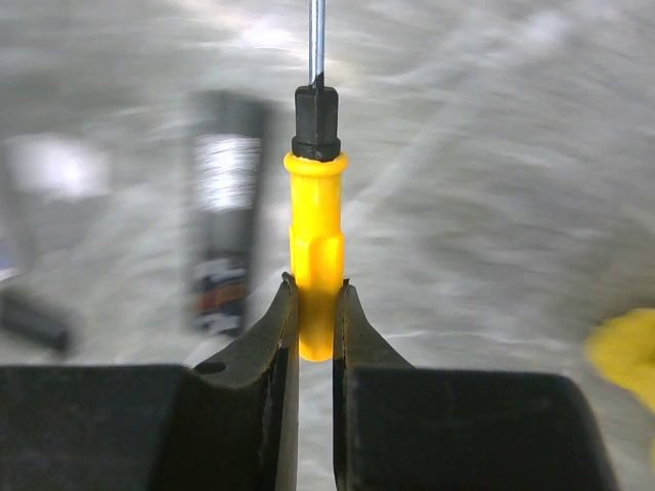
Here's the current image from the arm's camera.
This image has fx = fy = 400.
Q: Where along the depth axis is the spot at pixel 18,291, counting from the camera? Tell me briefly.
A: The spot at pixel 18,291 sits about 30.1 cm away.
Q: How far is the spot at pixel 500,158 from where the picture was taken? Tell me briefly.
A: The depth is 21.1 cm.
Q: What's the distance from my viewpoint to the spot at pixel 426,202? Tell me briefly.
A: The spot at pixel 426,202 sits about 22.5 cm away.
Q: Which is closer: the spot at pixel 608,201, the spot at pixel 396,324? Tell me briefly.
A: Going with the spot at pixel 608,201.
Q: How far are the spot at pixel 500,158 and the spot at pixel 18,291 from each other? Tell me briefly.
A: Roughly 34.8 cm.
